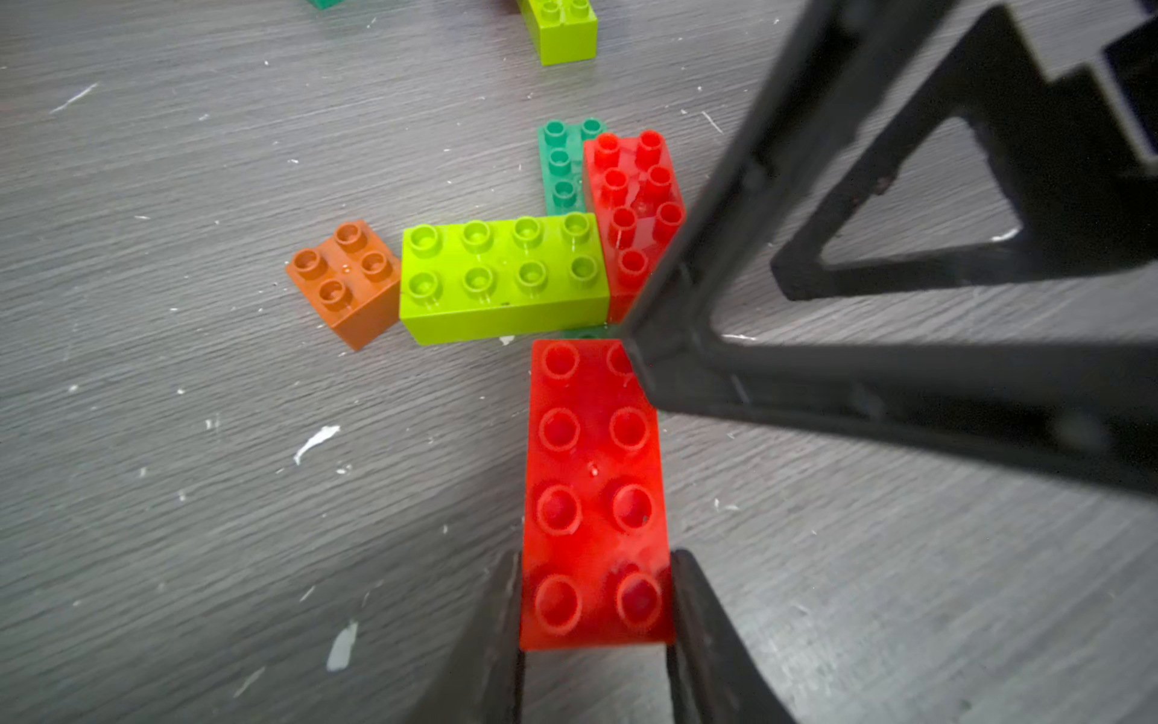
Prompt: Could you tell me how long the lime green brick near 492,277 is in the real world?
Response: about 6.2 centimetres

